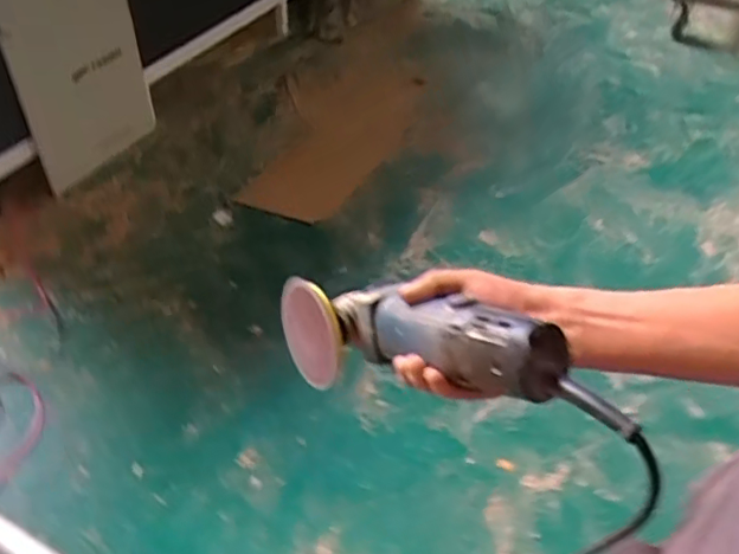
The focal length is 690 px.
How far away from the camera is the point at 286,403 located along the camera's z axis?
1669 millimetres

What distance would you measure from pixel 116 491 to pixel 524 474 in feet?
2.869

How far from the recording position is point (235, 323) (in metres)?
1.820

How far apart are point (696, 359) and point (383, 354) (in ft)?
0.814

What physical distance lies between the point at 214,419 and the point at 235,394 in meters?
0.090

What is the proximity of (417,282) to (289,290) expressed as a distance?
12.6cm

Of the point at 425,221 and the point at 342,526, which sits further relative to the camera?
the point at 425,221

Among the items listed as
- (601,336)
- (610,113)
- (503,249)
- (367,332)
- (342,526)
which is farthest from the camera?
(610,113)

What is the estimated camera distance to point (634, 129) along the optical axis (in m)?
2.620

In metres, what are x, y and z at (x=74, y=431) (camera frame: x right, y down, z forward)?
(-0.666, 0.349, 1.511)

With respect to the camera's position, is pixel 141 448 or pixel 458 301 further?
pixel 141 448

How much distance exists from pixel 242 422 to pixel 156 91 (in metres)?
1.408

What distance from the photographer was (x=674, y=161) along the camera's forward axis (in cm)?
248.1

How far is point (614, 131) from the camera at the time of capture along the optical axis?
2570 millimetres

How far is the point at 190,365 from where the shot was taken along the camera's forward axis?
5.557 feet

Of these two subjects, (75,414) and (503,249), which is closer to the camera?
(75,414)

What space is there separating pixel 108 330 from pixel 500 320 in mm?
1452

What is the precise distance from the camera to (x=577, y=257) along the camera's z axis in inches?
84.75

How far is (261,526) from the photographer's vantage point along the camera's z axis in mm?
1422

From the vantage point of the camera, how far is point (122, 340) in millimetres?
1712

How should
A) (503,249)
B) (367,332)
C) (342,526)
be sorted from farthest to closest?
(503,249) > (342,526) > (367,332)

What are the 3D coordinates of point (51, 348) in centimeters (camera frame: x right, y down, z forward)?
(-77.5, 17.5, 162.9)

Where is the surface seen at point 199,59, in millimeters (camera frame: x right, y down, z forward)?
(-692, -884, 2758)
